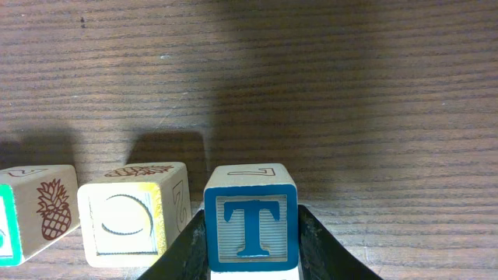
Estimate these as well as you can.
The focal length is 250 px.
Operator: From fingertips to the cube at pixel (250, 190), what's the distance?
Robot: roughly 0.025 m
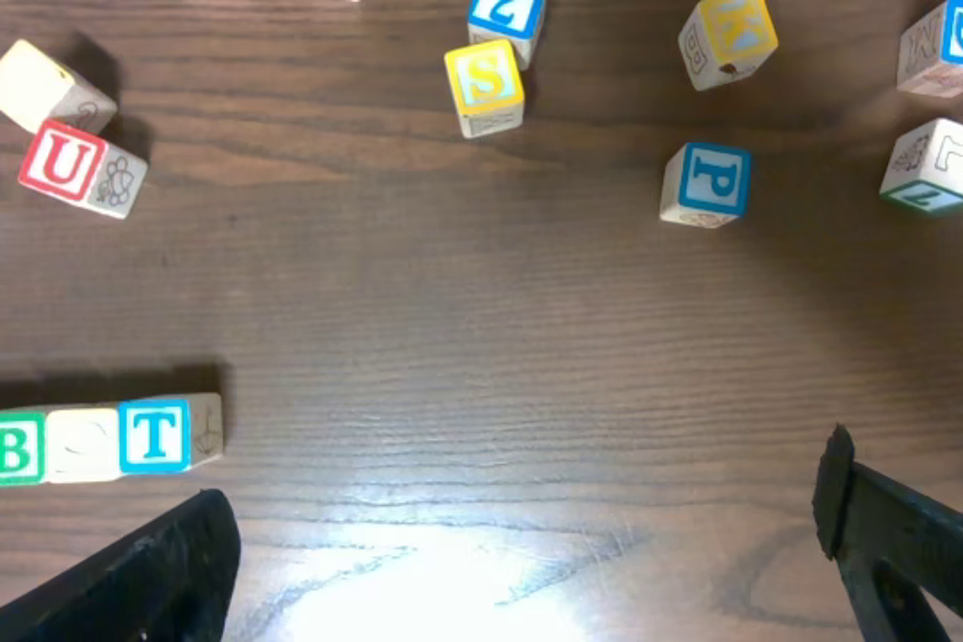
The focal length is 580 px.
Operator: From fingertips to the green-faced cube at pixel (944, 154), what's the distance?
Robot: roughly 0.274 m
